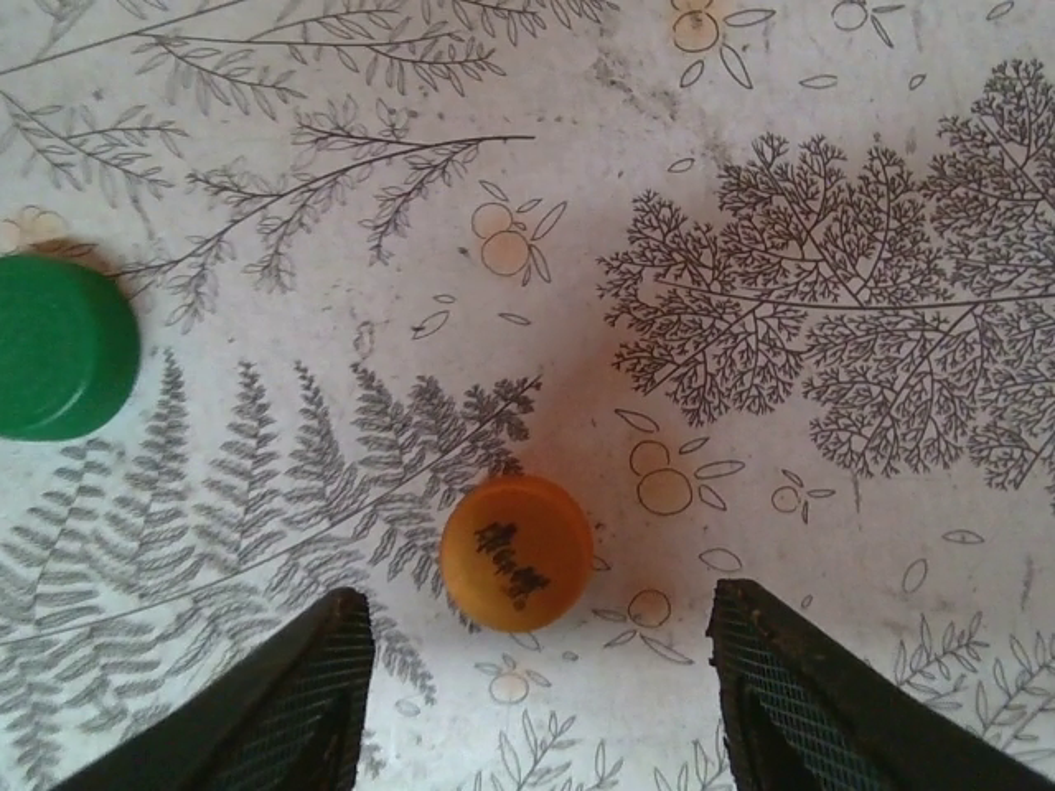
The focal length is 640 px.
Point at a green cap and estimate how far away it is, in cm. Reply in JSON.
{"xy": [58, 346], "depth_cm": 13.3}
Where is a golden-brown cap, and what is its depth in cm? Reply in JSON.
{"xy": [516, 552], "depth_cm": 12.2}
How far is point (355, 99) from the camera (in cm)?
13.9
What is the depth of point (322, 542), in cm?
13.7
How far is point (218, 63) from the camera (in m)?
0.142
